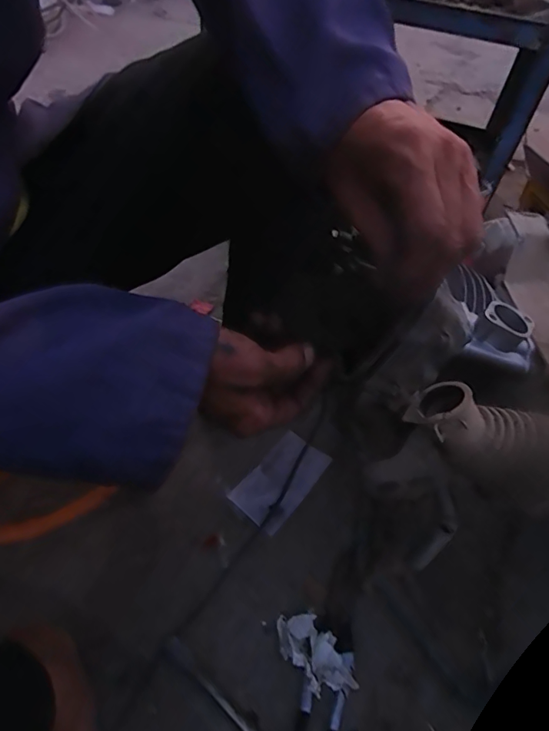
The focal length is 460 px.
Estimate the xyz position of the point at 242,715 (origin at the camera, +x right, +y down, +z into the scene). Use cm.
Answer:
(-3.0, 33.3, 43.5)

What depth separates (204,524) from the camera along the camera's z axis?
0.569 meters

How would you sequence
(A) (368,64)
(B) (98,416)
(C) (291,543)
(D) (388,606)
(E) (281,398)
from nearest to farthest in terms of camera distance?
(B) (98,416)
(A) (368,64)
(E) (281,398)
(D) (388,606)
(C) (291,543)

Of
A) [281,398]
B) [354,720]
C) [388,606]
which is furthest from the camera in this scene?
[388,606]

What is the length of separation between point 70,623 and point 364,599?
0.321 meters

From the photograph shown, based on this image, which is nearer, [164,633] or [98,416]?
[98,416]

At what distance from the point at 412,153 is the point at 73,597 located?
0.547m

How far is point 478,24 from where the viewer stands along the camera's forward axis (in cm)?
72.1

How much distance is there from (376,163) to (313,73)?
3.39 inches

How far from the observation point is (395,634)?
19.14 inches

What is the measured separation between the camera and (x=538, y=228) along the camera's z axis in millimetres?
411

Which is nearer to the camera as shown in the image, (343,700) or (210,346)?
(210,346)

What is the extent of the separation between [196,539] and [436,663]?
0.951 feet

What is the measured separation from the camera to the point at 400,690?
0.456 meters

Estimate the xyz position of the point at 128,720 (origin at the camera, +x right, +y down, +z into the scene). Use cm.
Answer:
(-13.8, 33.8, 43.4)

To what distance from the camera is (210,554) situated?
547mm

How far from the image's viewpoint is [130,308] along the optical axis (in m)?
0.287

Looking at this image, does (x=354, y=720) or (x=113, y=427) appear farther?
(x=354, y=720)

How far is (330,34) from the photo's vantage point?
0.904ft

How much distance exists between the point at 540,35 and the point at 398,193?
28.03 inches

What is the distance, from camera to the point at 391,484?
1.365 ft

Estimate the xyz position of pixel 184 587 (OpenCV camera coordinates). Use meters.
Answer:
(-0.103, 0.254, 0.521)

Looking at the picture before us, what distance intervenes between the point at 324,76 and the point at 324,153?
0.046 m
